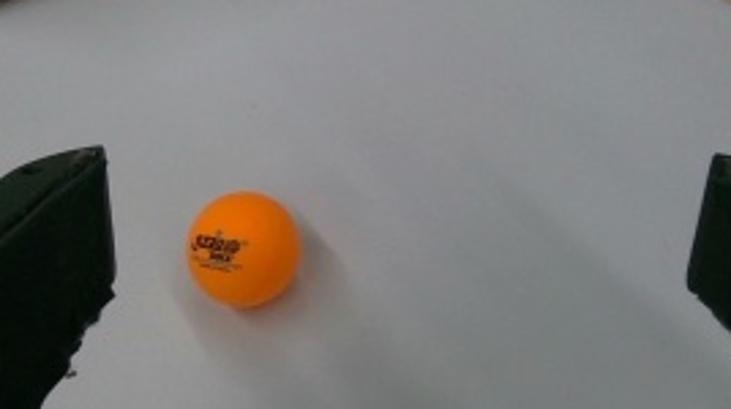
Checking: how far is the orange table tennis ball at (241, 235) from my camera right now? In millimetres, please.
Answer:
In camera coordinates, the orange table tennis ball at (241, 235) has a depth of 195mm.
For a two-finger grasp, how wide is the orange table tennis ball at (241, 235)? In millimetres, please.
Answer:
Side to side, the width of the orange table tennis ball at (241, 235) is about 37mm.
